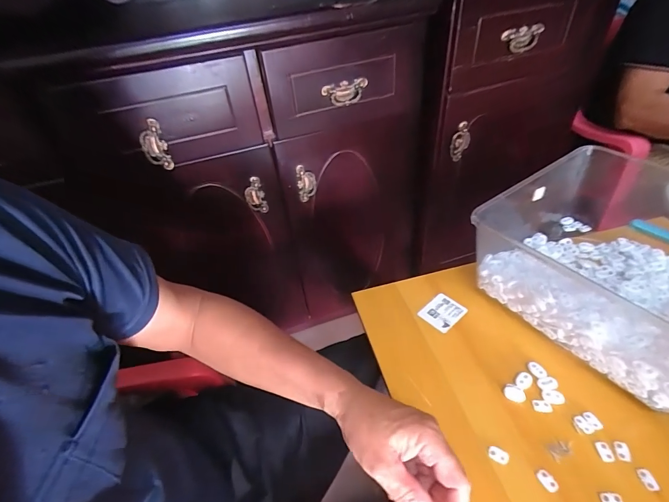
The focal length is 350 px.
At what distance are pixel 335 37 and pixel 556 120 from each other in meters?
0.591

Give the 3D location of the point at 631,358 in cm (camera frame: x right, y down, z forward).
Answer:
(32.9, 11.9, 39.0)

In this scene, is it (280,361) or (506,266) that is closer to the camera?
(280,361)

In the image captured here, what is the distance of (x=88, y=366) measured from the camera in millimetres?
264

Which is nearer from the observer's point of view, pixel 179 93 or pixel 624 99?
pixel 179 93

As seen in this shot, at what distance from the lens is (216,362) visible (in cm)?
41.1

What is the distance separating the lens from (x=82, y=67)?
0.503 meters

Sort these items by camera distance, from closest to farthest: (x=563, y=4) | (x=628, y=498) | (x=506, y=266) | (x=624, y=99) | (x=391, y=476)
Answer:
(x=391, y=476)
(x=628, y=498)
(x=506, y=266)
(x=563, y=4)
(x=624, y=99)

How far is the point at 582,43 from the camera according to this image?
727mm

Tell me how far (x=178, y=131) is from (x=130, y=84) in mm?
92

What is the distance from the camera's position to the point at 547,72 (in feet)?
2.448

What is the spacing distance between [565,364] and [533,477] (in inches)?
5.92

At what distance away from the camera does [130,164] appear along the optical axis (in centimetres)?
59.5

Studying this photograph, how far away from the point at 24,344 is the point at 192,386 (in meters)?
0.327

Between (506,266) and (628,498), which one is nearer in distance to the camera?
(628,498)

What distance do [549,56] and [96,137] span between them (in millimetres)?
861

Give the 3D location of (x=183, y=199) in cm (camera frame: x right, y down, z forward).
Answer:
(-29.0, -9.8, 67.6)

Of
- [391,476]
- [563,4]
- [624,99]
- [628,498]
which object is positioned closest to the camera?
[391,476]

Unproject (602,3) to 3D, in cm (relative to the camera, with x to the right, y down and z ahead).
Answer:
(52.2, -48.3, 68.6)

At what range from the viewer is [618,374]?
0.402m

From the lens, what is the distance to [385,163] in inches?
31.68

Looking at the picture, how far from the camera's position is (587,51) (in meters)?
0.746

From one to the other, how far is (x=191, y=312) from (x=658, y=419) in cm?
54.0
